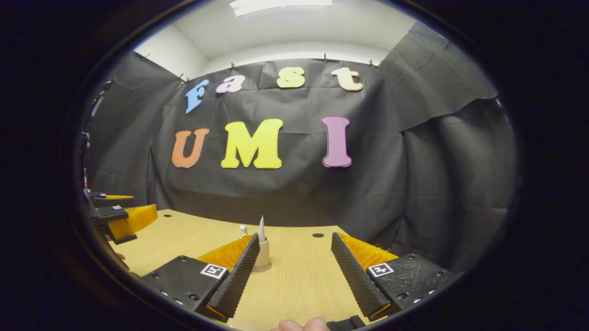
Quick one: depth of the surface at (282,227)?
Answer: Roughly 28.6 in.
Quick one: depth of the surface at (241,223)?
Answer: Roughly 29.6 in.
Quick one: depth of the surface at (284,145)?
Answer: Roughly 30.1 in.
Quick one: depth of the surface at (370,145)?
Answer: Roughly 28.2 in.
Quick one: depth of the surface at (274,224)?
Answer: Roughly 29.3 in.
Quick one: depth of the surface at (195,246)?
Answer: Roughly 15.5 in.
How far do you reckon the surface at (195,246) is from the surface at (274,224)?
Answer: About 17.3 in apart.
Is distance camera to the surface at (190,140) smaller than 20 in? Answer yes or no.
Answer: no
